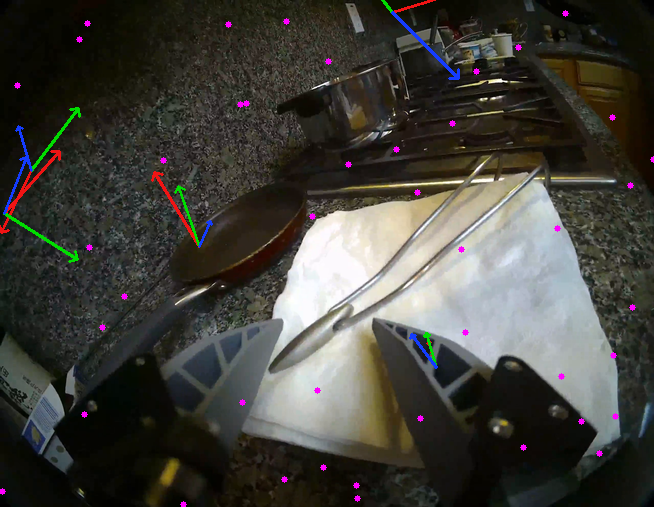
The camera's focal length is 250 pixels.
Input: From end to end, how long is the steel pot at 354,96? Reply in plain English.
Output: The length of the steel pot at 354,96 is about 17.9 centimeters.
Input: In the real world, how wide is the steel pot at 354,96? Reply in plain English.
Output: The width of the steel pot at 354,96 is 10.2 centimeters.
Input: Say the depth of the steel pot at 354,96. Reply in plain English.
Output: Relative to the camera, the steel pot at 354,96 sits at a depth of 33.4 centimeters.
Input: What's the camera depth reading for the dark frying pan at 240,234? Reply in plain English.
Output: The dark frying pan at 240,234 has a depth from the camera of 36.5 centimeters.
